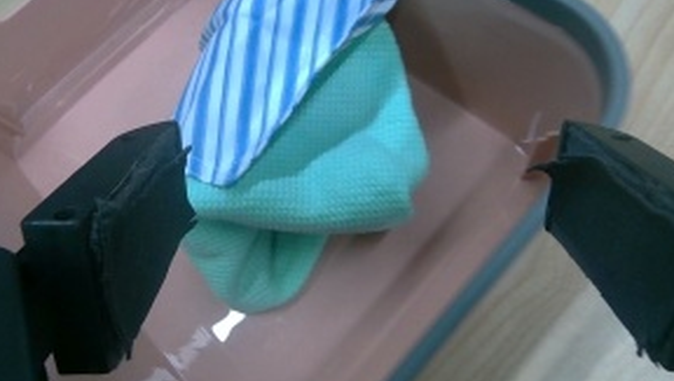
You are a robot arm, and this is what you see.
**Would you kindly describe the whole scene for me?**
A pinkish container with a grey-blue rim sits on a light surface that looks like wood grain. Inside it lie a crumpled teal-green textured cloth and a blue-and-white striped cloth partly covering it. Two black gripper jaws with worn-looking edges reach in from the left and right sides of the view.

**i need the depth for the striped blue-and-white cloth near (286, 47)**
18.2 centimeters.

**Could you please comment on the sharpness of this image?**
Slightly soft and blurry.

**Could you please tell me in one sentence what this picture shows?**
The picture shows a robot gripper's black jaws above a pink container holding a striped blue-and-white cloth and a teal-green cloth.

